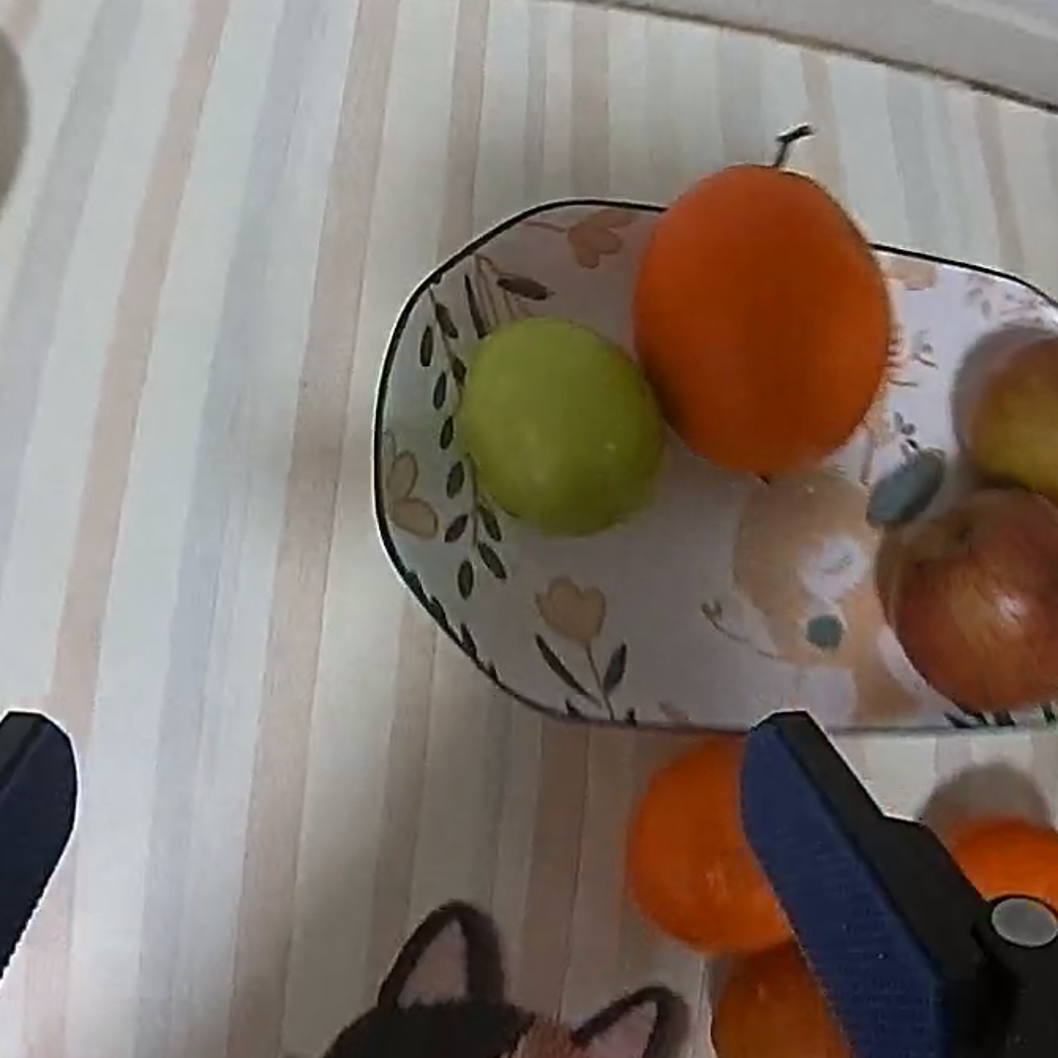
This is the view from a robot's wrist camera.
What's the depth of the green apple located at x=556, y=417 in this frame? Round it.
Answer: 24 centimeters.
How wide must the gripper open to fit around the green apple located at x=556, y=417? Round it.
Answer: 5 centimeters.
